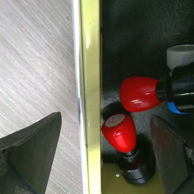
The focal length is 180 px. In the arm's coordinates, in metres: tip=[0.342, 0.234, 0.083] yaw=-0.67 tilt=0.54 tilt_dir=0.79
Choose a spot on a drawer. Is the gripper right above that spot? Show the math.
Drawer: pixel (91, 81)
Going straight down, the gripper lands at: (101, 95)
Gap right in the picture ≈ -0.010 m
Gap up in the picture ≈ 0.033 m
Picture right, in the arm's axes = (cos(yaw), sin(yaw)) = (cos(-0.67), sin(-0.67)) = (0.784, -0.621)
Picture up, in the arm's axes = (-sin(yaw), cos(yaw)) = (0.621, 0.784)
Move = gap right * picture right + gap up * picture up = -0.010 * (0.784, -0.621) + 0.033 * (0.621, 0.784) = (0.013, 0.032) m
Target = tip + move = (0.342, 0.234) + (0.013, 0.032) = (0.355, 0.266) m
Length of the move = sqrt(0.013^2 + 0.032^2) = 0.035 m
Lined up (within 0.02 m)? 0.035 >= 0.02, so no
